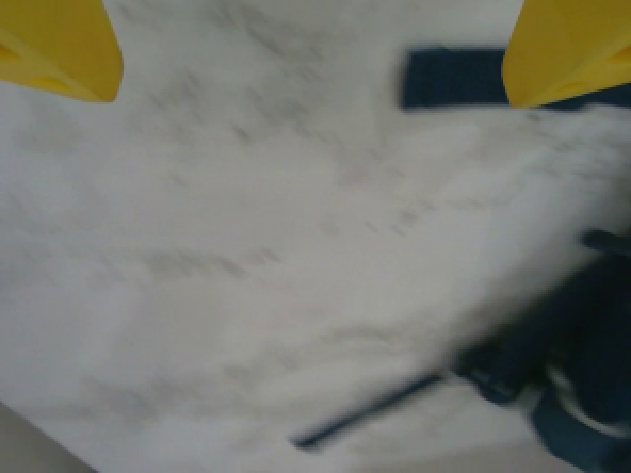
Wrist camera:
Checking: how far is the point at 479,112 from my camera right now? 0.163 m
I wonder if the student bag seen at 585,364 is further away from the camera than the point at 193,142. yep
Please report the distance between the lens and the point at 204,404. 0.291 m
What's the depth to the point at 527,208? 0.202 m
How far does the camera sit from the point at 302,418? 0.324 m
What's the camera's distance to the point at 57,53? 0.071 m
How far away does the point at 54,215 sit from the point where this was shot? 0.170 m
